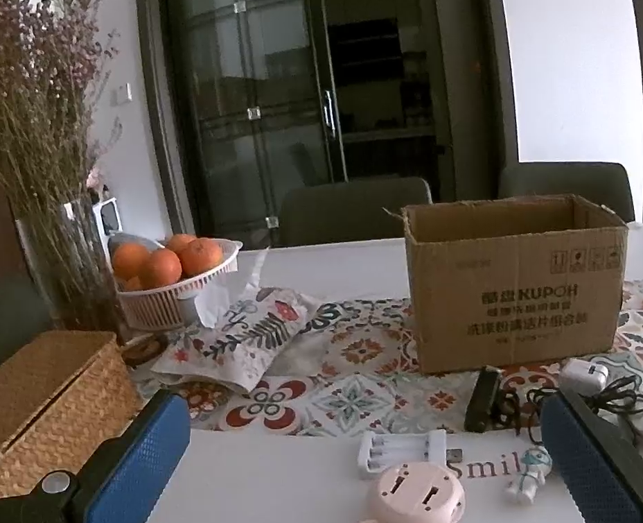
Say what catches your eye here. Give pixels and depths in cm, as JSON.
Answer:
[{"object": "pink round gadget", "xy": [416, 503], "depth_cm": 24.7}, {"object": "open cardboard box", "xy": [516, 286], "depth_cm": 36.9}, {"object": "white battery charger", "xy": [403, 451], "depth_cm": 33.3}, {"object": "floral pouch", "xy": [239, 338], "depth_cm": 46.6}, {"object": "wicker box", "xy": [28, 418], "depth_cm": 29.9}, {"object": "black stick", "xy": [483, 399], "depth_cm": 34.3}]

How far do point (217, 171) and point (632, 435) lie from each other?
6.251 feet

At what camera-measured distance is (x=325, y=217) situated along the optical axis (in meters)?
0.976

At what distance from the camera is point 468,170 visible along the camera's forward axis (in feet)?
5.873

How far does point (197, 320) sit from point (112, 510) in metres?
0.429

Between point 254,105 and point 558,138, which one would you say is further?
point 254,105

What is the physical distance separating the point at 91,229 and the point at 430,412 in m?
0.488

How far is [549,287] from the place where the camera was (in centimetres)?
36.4

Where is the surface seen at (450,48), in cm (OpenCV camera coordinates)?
(53.4, -92.4, 160.9)

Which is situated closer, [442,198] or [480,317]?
[480,317]

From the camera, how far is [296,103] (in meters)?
1.733

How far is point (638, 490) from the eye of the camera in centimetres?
5.4

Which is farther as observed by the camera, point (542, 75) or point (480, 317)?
point (542, 75)

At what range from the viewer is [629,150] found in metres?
1.388

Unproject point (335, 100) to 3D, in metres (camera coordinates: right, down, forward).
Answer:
(0.046, -0.667, 1.687)

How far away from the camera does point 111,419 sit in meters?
0.403

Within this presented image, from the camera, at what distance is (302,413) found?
0.414m

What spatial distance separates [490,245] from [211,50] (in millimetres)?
1778
